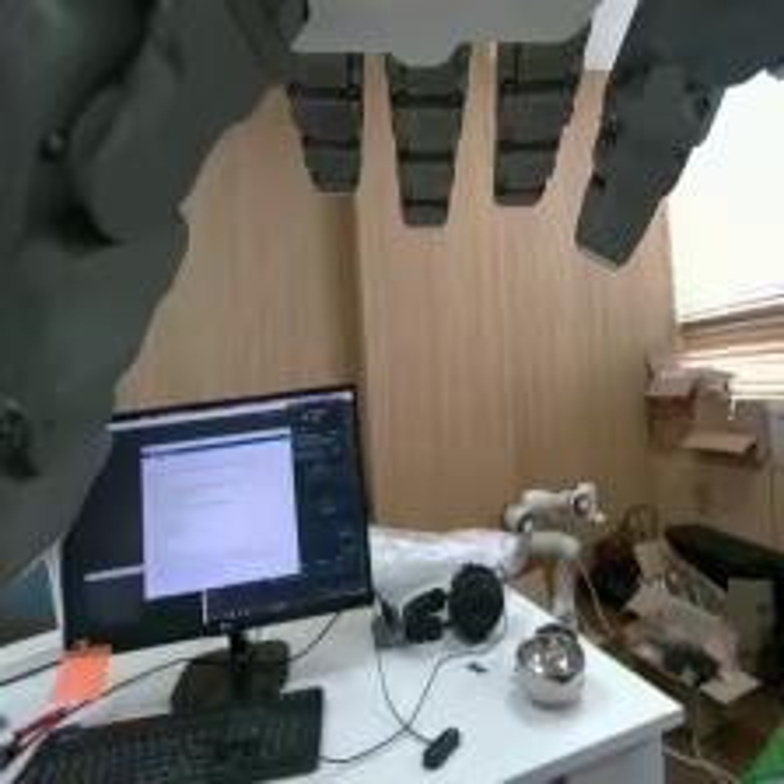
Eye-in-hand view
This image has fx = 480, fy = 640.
Estimate the real-world distance between the monitor at column 229, row 519 and the keyboard at column 278, row 736.
a: 53.3 inches
b: 32.3 inches
c: 19.6 inches
d: 11.9 inches
d: 11.9 inches
Let me know the length of the monitor at column 229, row 519.
a: 20.8 inches
b: 36.6 inches
a: 20.8 inches
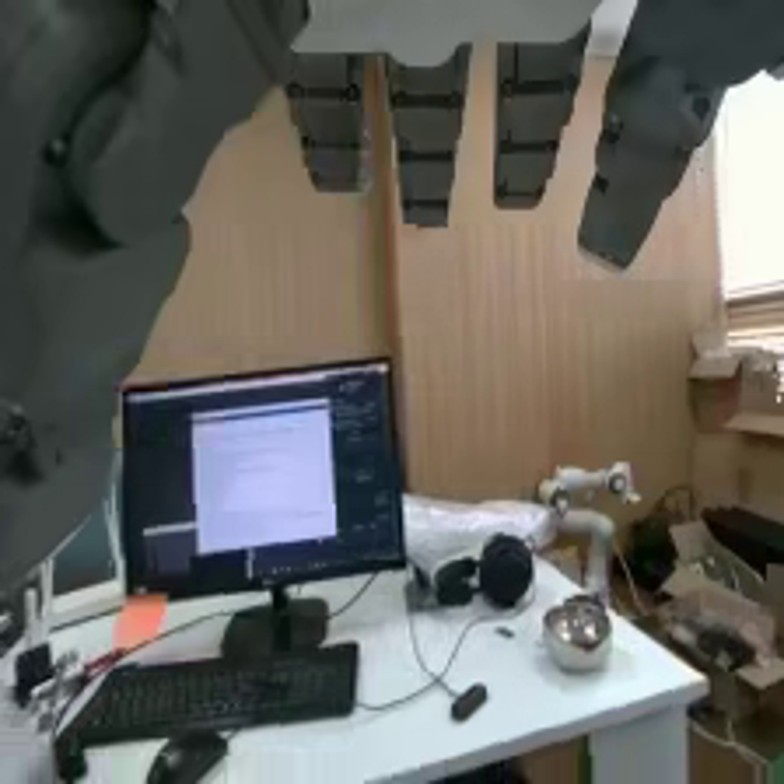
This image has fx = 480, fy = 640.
Estimate the real-world distance between the monitor at column 288, row 477 and the shiny metal bowl at column 579, row 631.
a: 22.2 inches
b: 41.9 inches
c: 11.8 inches
d: 78.9 inches
a: 22.2 inches
